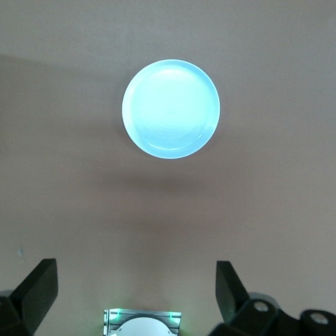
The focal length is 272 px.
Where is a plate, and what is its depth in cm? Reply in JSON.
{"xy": [170, 109], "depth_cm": 52.7}
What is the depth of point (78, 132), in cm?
53.8
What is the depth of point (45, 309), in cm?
13.4
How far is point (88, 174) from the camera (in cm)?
56.6
